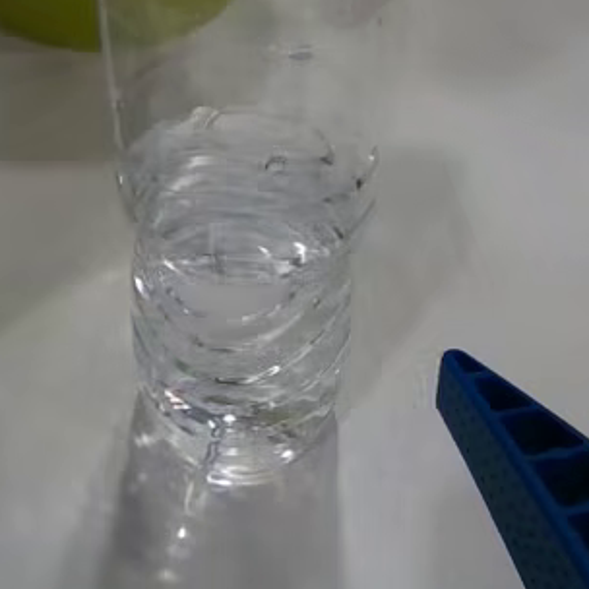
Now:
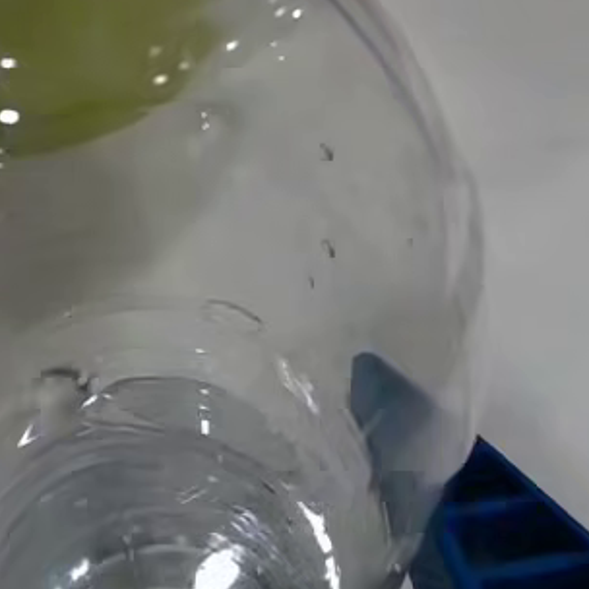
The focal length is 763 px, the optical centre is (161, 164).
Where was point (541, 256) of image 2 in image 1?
[517, 128]
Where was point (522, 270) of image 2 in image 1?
[501, 136]
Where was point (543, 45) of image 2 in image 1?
out of view
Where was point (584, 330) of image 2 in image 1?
[546, 175]
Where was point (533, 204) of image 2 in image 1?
[515, 94]
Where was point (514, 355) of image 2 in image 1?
[490, 190]
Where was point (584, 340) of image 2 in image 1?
[545, 181]
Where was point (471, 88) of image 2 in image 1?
[471, 13]
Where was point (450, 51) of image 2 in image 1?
out of view
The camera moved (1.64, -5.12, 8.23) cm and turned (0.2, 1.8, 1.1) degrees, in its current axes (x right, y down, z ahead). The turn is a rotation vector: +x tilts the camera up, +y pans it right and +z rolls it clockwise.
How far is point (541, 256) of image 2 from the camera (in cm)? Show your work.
Same point in image 1: (517, 128)
Lens distortion: small
Corrected for the turn = (517, 128) rotated by (-0.2, -1.8, -1.1) degrees = (487, 125)
Shift in y = 125 - 256 = -131 px
Pixels from centre = 125 - 164 = -39 px
Depth = (focal length · move down - pixels from centre · move ahead) / shift = (763 · (-5.12) - (-39) · 8.23) / (-131) = (-3906.56 - (-320.97)) / (-131) = -3585.59 / (-131) = 27.4 cm
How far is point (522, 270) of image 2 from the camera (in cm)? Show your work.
Same point in image 1: (501, 136)
Lens distortion: small
Corrected for the turn = (501, 136) rotated by (-0.2, -1.8, -1.1) degrees = (472, 133)
Shift in y = 133 - 270 = -137 px
Pixels from centre = 133 - 164 = -31 px
Depth = (focal length · move down - pixels from centre · move ahead) / shift = (763 · (-5.12) - (-31) · 8.23) / (-137) = (-3906.56 - (-255.13)) / (-137) = -3651.43 / (-137) = 26.7 cm
